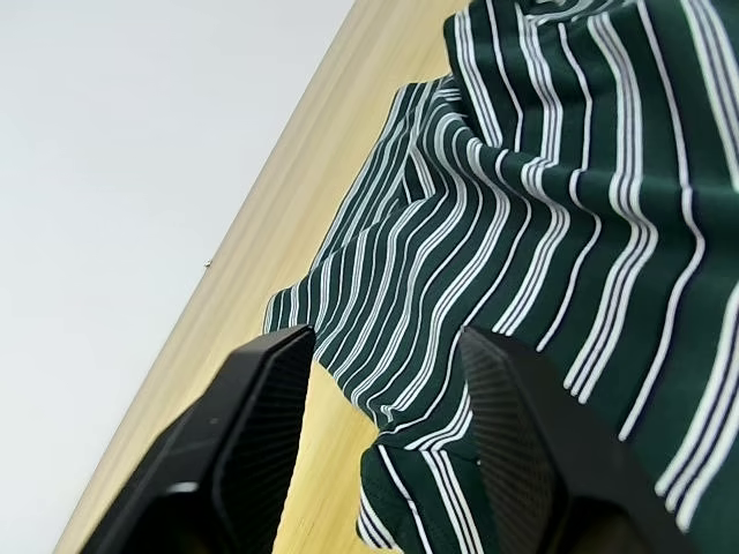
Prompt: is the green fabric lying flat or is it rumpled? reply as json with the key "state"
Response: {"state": "rumpled"}

Prompt: Does the spot at column 398, row 404 or the surface at column 91, row 203 sit farther from the camera?
Response: the surface at column 91, row 203

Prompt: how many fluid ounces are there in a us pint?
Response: there are 16 us fluid ounces in a us pint.

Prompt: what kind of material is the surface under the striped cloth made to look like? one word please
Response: wood

Prompt: Next, the distance between the surface at column 91, row 203 and the spot at column 398, row 404.
Response: about 71.2 cm

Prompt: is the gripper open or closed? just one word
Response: open

